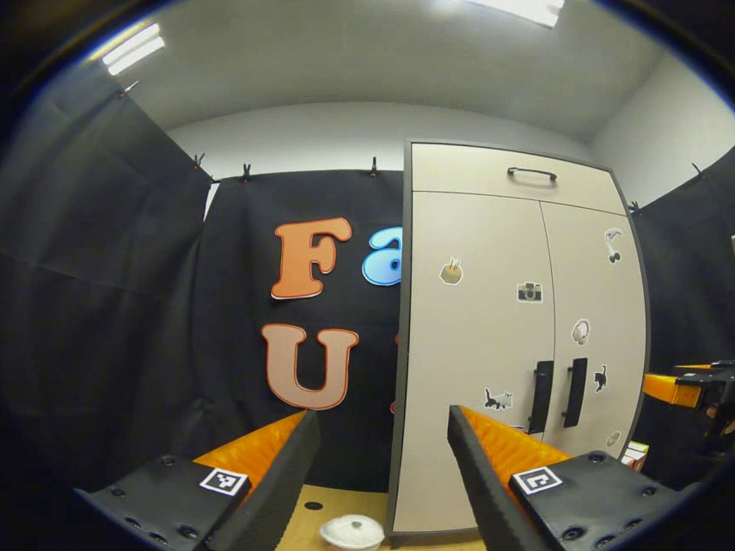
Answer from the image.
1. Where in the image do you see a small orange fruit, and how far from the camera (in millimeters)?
I don't see any small orange fruit in this image.
2. Would pixel column 480, row 354 be more than 300 millimeters from the camera in this shot?
Yes
3. How far back from the lens is pixel column 274, row 248?
968 millimeters
4. Can you see the cabinet?
Yes
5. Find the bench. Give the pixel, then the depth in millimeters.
No bench in view, so I can't say.
